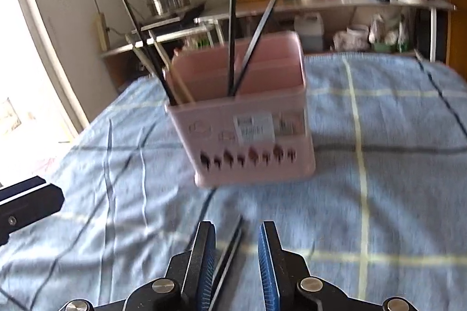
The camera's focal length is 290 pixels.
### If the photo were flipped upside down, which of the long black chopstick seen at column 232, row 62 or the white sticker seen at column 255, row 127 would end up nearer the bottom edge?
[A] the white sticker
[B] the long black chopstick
B

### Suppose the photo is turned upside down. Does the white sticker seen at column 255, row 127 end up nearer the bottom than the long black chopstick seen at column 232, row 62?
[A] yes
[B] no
B

